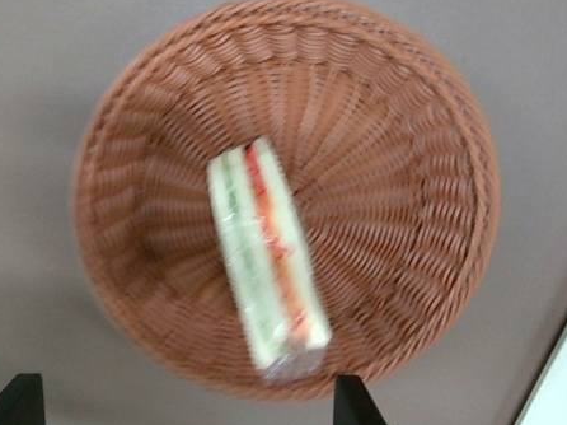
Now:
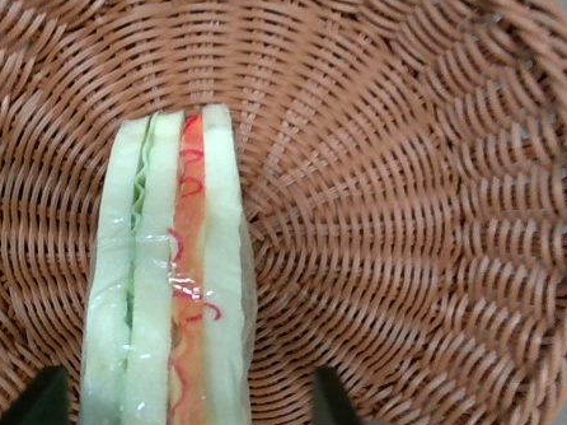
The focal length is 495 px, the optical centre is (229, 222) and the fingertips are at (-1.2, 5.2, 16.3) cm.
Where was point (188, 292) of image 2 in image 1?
[273, 245]
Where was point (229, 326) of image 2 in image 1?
[297, 256]
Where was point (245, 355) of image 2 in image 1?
[309, 267]
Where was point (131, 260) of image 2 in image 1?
[241, 236]
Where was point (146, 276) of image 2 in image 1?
[251, 243]
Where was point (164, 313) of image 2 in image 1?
[265, 259]
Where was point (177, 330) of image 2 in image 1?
[273, 265]
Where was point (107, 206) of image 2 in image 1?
[218, 212]
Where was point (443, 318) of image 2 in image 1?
[421, 222]
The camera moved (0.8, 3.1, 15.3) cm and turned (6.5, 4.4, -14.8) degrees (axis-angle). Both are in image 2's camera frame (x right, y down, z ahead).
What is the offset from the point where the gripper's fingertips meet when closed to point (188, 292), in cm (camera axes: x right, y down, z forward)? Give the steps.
Same point in image 1: (273, 245)
Lens distortion: small
Corrected for the turn = (273, 245) rotated by (-6.5, -4.4, 14.8) degrees = (221, 307)
Disparity in x = 221 - 188 = 33 px
Pixels from centre = 221 - 229 = -8 px
Depth = (focal length * move right - pixels from centre * move ahead) / disparity = (495 * 0.8 - (-8) * 15.3) / 33 = (396 - (-122.4)) / 33 = 518.4 / 33 = 15.7 cm
Right of the camera = (x - centre x) * depth / focal length = (188 - 229) * 15.7 / 495 = -1.3 cm
Down from the camera = (y - centre y) * depth / focal length = (292 - 222) * 15.7 / 495 = 2.2 cm
From the fingertips = (right, down, depth) - fingertips = (-1.3, 2.2, 15.7) - (-1.2, 5.2, 16.3) = (-0.1, -3.0, -0.6) cm
Between the fingers? no
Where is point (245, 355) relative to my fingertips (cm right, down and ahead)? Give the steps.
Same point in image 1: (309, 267)
Lens distortion: small, but the point shifts too little to triangulate reliably
Estimated depth ~ 16.3 cm
Right of the camera = (x - centre x) * depth / focal length = (245 - 229) * 16.3 / 495 = 0.5 cm
Down from the camera = (y - centre y) * depth / focal length = (355 - 222) * 16.3 / 495 = 4.4 cm
From the fingertips = (right, down, depth) - fingertips = (0.5, 4.4, 16.3) - (-1.2, 5.2, 16.3) = (1.7, -0.8, 0.0) cm
Between the fingers? yes
